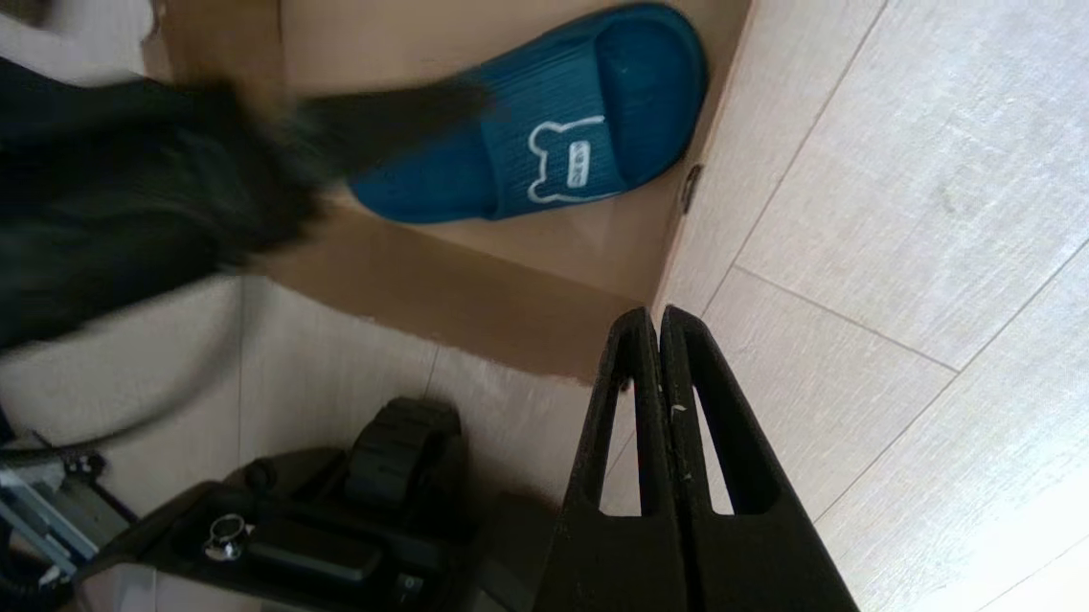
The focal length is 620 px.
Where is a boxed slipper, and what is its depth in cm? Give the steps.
Pixel: (555, 134)
Edges: (498, 56), (567, 206)
Size in the image = √((567 − 498)² + (206 − 56)²) = 165 px
Real size ≈ 10.0 cm
Depth = focal length × real size ÷ size in the image = 620 × 10.0 ÷ 165 = 37.6 cm
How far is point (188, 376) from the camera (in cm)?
69.6
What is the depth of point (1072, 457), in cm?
49.9
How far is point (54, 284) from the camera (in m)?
0.18
